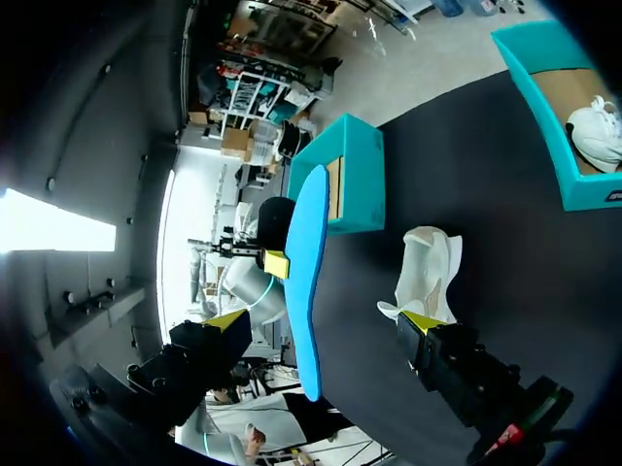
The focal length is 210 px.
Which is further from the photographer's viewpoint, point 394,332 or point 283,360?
point 283,360

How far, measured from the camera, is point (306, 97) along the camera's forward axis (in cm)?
277.0

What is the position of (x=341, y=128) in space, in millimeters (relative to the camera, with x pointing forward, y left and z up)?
(528, -49, 320)

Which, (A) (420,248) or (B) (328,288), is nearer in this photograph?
(A) (420,248)

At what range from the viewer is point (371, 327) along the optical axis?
1.661 ft

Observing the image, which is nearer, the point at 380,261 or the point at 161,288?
the point at 380,261

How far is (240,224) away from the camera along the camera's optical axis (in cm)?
198.3

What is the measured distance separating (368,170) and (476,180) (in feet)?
0.876

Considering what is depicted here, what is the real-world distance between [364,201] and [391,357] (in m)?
0.396

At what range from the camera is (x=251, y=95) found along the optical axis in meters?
2.683

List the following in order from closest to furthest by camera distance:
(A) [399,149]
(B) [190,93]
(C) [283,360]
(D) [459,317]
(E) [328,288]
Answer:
(D) [459,317], (A) [399,149], (E) [328,288], (C) [283,360], (B) [190,93]

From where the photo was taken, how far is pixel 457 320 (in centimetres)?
31.0

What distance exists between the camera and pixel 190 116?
3242mm

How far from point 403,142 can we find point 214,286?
4.515 metres

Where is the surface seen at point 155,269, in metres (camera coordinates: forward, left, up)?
(3.403, 3.790, -0.679)

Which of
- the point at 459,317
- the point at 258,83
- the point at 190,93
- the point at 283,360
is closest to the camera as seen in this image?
the point at 459,317

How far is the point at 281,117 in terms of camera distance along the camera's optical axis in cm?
328.8

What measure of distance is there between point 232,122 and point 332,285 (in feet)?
14.899

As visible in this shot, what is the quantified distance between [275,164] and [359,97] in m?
1.454

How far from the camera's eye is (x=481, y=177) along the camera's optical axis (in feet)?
0.956

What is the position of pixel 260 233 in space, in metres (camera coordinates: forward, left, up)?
(0.297, 0.096, 0.009)

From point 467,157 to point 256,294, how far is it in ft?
1.773

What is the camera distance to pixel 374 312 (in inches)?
19.97
